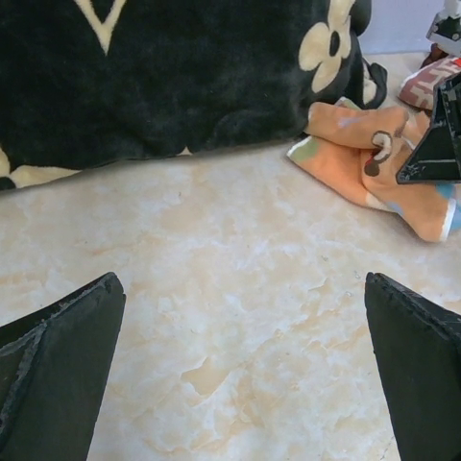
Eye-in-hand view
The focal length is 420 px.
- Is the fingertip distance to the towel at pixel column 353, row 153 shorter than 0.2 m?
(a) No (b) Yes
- (a)
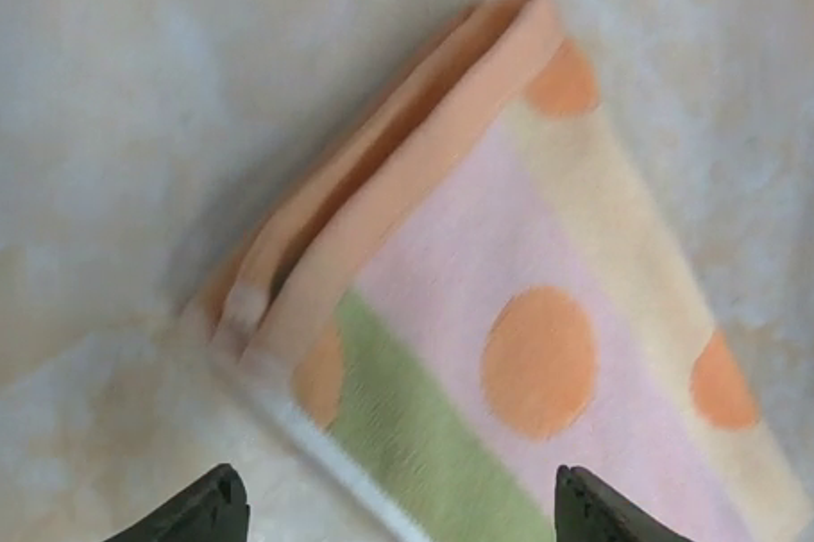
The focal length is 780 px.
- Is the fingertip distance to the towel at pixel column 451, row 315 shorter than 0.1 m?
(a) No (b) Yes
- (b)
